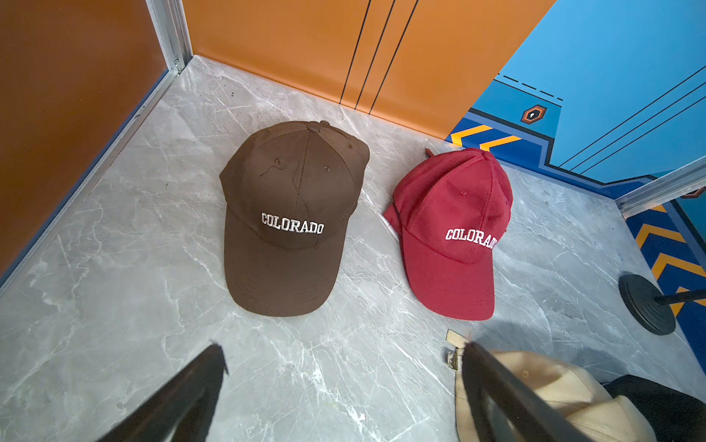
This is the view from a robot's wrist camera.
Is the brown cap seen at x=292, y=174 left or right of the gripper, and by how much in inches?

left 2.3 inches

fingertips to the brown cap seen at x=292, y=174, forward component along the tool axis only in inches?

8.0 inches

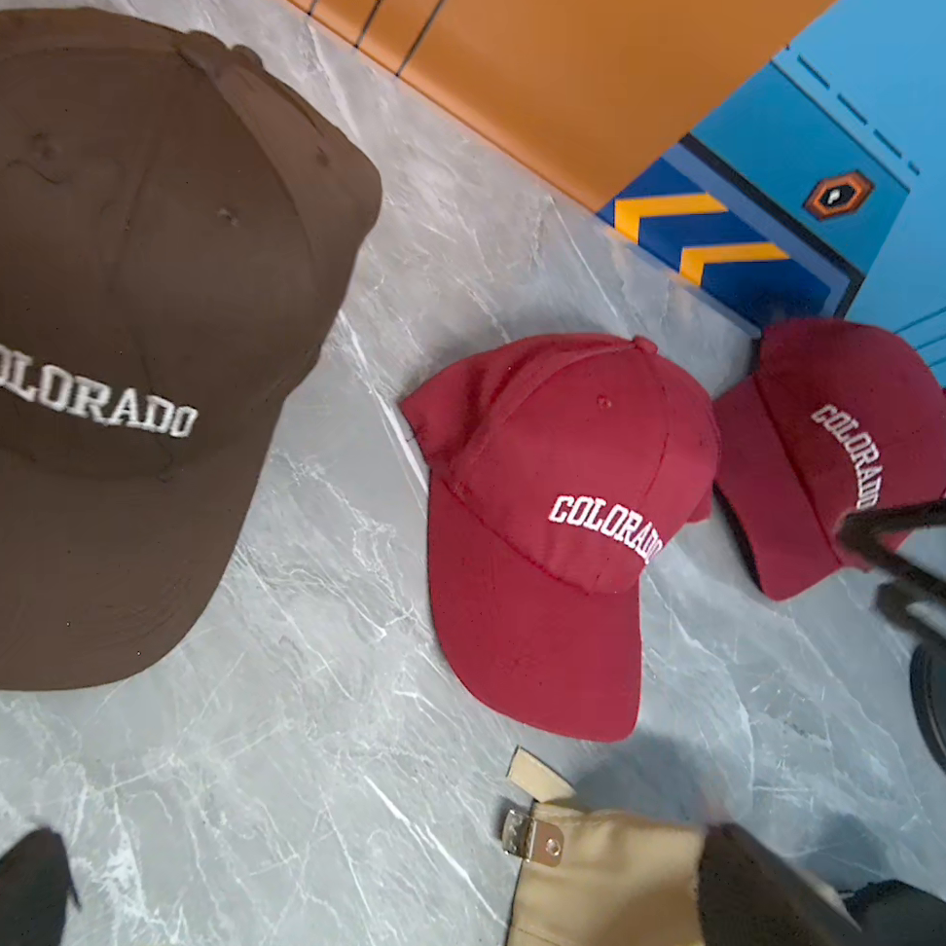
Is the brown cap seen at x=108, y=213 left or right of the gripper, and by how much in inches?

left 3.3 inches

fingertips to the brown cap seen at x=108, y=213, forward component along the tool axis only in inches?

5.8 inches

